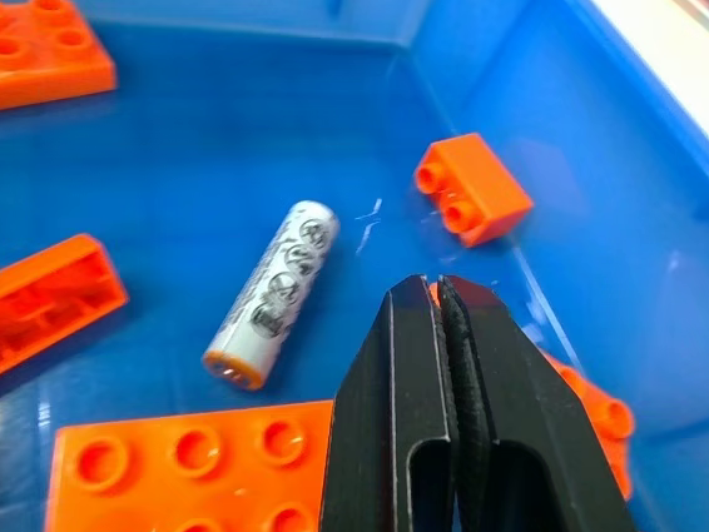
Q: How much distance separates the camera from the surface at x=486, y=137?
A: approximately 189 millimeters
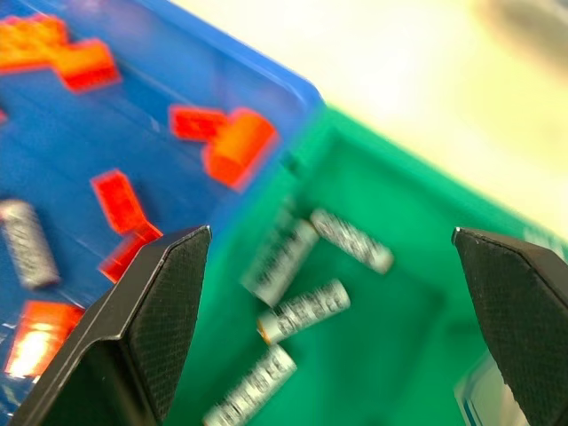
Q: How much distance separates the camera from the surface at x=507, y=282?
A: approximately 76 millimeters
